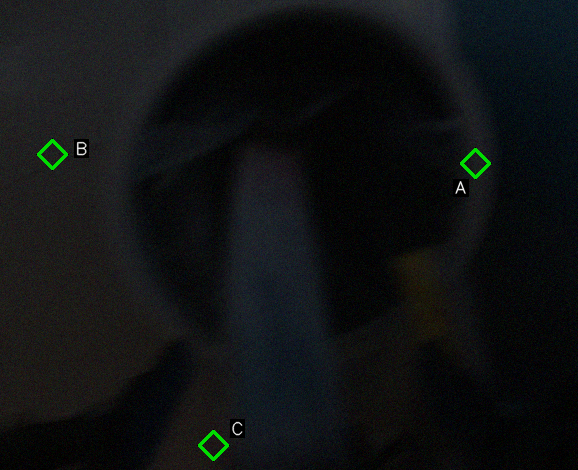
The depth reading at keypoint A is 20.2 cm.
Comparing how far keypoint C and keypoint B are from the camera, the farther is keypoint C.
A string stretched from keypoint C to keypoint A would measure 72.6 cm.
